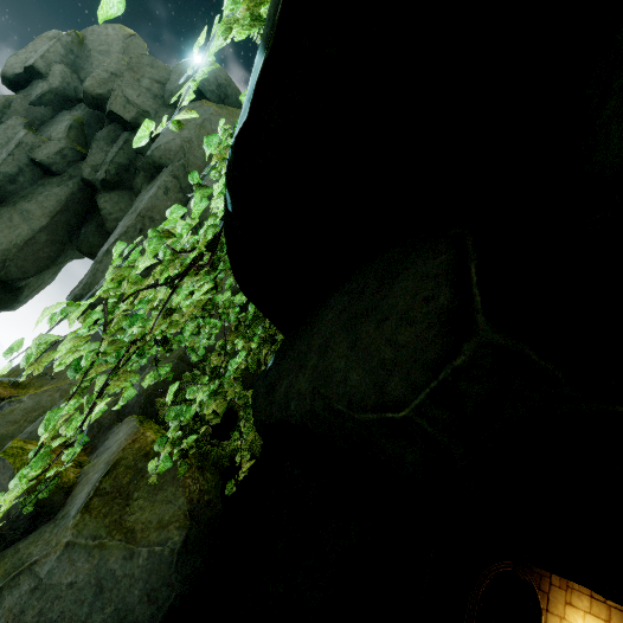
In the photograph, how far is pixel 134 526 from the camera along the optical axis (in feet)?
12.7

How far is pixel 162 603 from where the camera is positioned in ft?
12.0

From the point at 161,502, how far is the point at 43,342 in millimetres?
2674

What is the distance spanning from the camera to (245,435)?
197 inches

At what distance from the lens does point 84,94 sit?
13.9 meters

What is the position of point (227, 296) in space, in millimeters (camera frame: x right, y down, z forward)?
(-946, -176, 4366)

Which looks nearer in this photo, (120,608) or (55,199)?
(120,608)

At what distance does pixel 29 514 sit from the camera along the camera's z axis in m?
3.99

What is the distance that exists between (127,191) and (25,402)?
8370 millimetres

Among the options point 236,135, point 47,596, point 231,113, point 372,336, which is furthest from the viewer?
point 231,113

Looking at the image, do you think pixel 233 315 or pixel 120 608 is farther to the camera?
pixel 233 315

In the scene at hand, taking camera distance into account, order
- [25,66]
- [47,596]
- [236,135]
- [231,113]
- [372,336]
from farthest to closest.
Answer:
[25,66] → [231,113] → [47,596] → [236,135] → [372,336]

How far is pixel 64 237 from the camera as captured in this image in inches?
527

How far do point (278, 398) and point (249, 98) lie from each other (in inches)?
76.0

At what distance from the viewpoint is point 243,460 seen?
16.3ft

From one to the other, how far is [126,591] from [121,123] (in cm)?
1460

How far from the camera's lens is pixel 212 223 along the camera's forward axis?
2976 mm

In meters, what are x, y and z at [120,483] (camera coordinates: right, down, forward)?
(-2.02, 1.83, 4.19)

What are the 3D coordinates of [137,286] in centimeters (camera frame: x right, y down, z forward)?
(-117, -18, 258)

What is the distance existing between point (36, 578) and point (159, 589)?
105 centimetres

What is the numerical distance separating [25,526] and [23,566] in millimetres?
532

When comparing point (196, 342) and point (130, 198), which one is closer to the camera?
point (196, 342)

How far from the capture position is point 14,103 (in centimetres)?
1418
